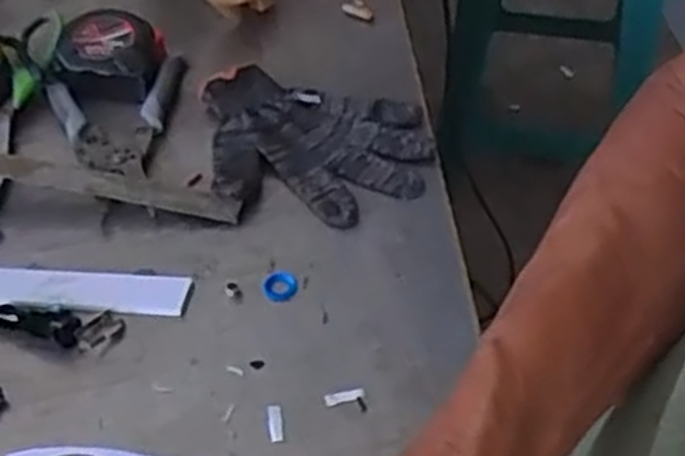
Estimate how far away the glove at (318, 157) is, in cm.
74.2
